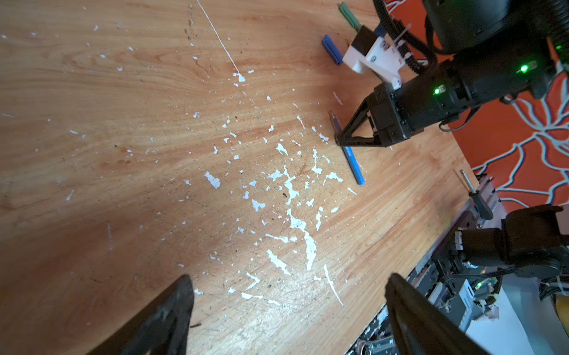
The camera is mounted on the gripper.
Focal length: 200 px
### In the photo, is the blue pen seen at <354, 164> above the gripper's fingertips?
Yes

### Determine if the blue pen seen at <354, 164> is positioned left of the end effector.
No

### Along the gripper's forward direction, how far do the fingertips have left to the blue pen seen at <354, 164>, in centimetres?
22.7

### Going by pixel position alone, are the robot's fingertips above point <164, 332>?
Yes

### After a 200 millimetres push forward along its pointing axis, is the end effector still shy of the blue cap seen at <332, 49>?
Yes

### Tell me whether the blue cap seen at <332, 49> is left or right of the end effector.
right

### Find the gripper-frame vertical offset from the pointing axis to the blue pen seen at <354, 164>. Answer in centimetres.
down 4.8

